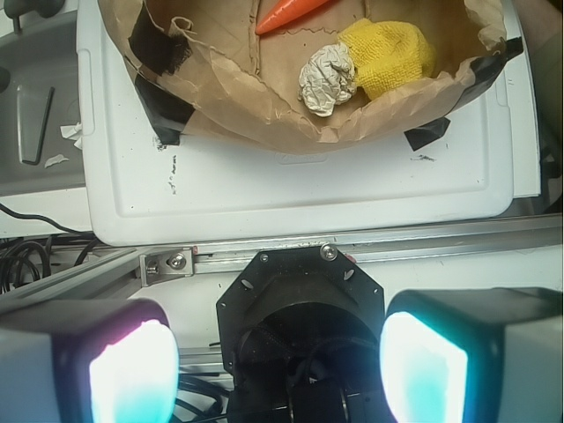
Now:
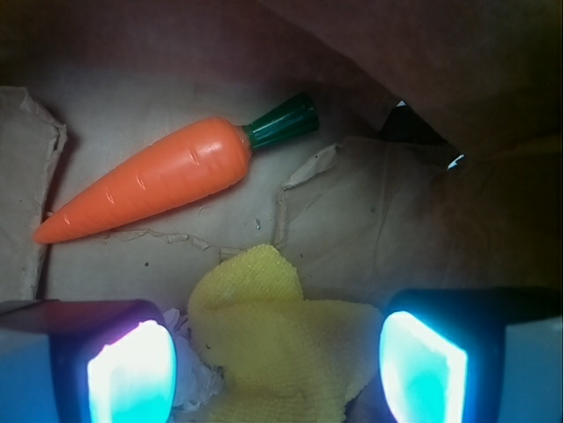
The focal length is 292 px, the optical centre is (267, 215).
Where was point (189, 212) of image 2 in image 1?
[321, 16]
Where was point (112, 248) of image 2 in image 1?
[287, 39]
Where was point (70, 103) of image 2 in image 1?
out of view
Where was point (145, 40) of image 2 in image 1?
out of view
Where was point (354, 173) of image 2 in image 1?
out of view
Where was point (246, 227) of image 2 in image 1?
[350, 19]
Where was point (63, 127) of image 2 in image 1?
out of view
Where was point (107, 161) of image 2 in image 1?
out of view
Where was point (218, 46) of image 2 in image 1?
out of view
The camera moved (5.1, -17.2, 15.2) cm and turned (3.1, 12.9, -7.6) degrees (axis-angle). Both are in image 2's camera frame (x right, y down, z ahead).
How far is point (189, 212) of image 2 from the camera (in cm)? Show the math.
Same point in image 1: (321, 16)
Lens distortion: too large to triangulate
Depth by eye ≈ 13.8 cm
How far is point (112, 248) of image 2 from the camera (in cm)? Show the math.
Same point in image 1: (287, 39)
Lens distortion: small
With the camera's turn undone = (287, 39) rotated by (-3.1, -12.9, 7.6) degrees = (243, 59)
Disparity in y = 59 − 248 = -189 px
Pixels from centre = 59 − 215 = -156 px
Depth = (focal length × move down − pixels from centre × move ahead) / disparity = (292 × (-17.2) − (-156) × 15.2) / (-189) = (-5022.4 − (-2371.2)) / (-189) = -2651.2 / (-189) = 14.0 cm
